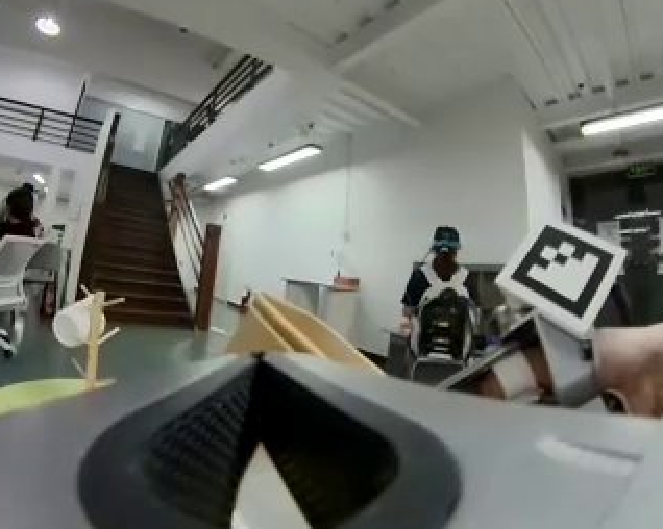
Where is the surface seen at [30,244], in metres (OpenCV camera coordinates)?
(-1.867, -0.051, 1.413)

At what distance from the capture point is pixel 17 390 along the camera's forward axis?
567 millimetres

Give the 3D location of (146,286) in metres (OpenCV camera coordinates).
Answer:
(-2.193, 0.331, 3.393)

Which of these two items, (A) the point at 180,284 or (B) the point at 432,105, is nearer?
(B) the point at 432,105

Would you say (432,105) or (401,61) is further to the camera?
(432,105)

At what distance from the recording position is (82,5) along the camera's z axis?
3.289 metres

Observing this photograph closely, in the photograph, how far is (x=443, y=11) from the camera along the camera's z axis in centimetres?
149.2

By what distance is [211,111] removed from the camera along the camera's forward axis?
4687 millimetres

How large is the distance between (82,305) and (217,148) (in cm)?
388.4

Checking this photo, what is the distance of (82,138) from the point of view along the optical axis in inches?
203.60

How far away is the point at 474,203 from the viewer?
2.682 metres

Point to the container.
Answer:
[297,332]

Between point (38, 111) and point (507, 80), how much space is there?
26.432 feet

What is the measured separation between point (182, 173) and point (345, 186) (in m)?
3.005

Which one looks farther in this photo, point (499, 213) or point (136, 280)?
point (136, 280)

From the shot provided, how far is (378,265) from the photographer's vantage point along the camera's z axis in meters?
3.370

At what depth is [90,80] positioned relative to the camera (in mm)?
5121

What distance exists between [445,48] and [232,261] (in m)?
4.593
